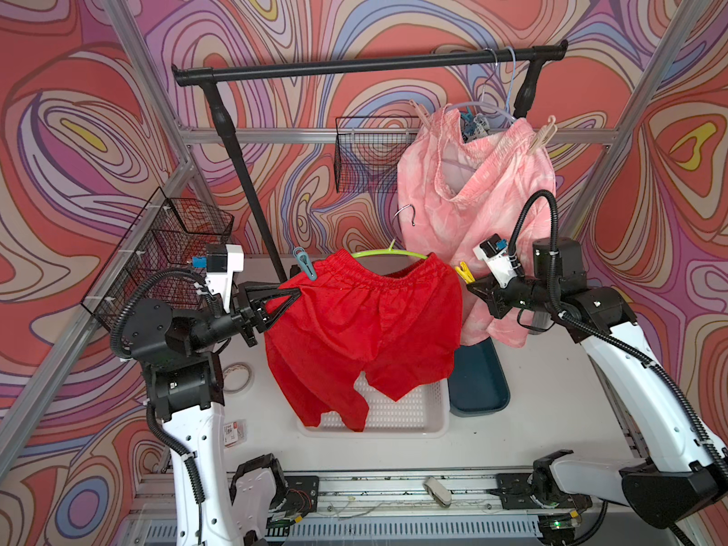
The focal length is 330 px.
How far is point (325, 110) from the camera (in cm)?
88.7
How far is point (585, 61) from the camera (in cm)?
79.6
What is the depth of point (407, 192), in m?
0.81
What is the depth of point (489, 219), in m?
0.62
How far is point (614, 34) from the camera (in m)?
0.76
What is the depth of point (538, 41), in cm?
77.4
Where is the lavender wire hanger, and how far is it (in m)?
(497, 52), 0.571 m
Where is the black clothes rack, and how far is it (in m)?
(534, 56), 0.584 m
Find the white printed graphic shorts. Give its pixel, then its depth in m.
(477, 127), 0.757 m
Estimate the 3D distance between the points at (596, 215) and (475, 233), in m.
0.63
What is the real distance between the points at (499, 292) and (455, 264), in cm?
13.2
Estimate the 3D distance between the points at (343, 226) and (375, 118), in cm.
37.7
